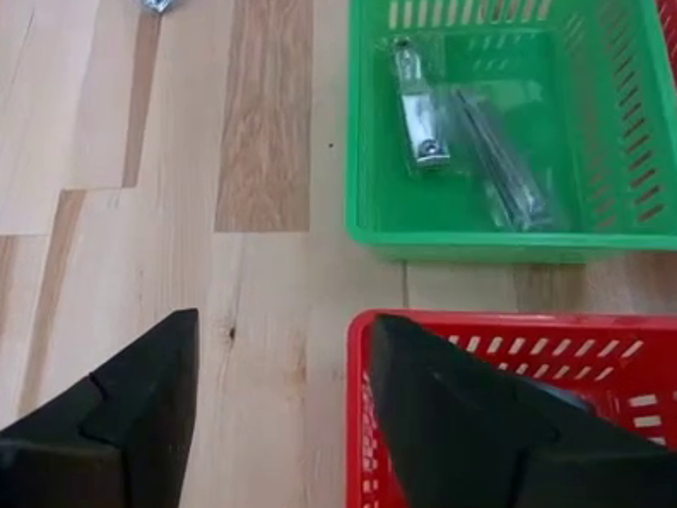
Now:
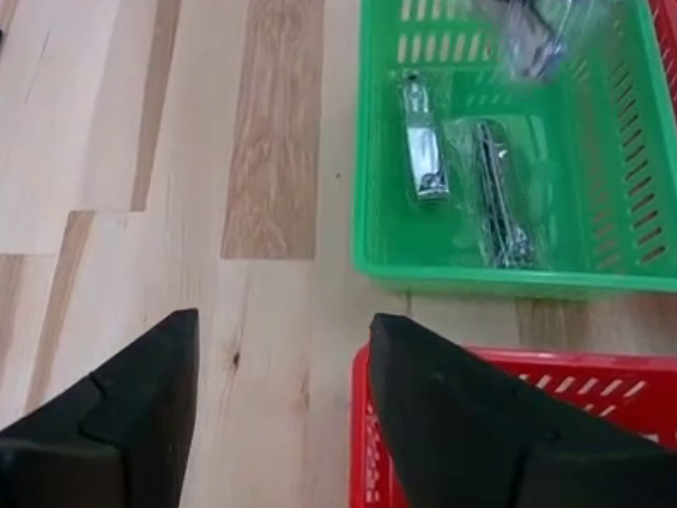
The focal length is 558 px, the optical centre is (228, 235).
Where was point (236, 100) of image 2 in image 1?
[226, 72]
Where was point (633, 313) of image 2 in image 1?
[630, 272]
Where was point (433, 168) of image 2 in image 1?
[432, 135]
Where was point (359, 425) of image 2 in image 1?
[355, 395]
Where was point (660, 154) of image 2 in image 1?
[657, 112]
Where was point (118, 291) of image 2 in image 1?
[112, 269]
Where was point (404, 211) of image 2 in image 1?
[401, 178]
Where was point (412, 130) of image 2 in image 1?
[408, 98]
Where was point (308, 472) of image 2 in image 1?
[306, 443]
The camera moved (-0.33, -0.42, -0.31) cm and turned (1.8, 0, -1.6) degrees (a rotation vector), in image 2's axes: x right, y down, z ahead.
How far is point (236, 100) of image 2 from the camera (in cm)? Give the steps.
Same point in image 1: (226, 72)
Lens distortion: small
With the camera's turn undone = (226, 72) rotated by (-1.8, 0, 1.6) degrees = (230, 91)
Parallax in y = 91 − 100 = -9 px, too small to triangulate
Estimated depth ≈ 31.7 cm
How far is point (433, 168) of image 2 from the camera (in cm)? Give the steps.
Same point in image 1: (432, 135)
Lens distortion: small
With the camera's turn undone = (432, 135) rotated by (-1.8, 0, 1.6) degrees = (433, 159)
Parallax in y = 159 − 168 = -9 px, too small to triangulate
Estimated depth ≈ 25.9 cm
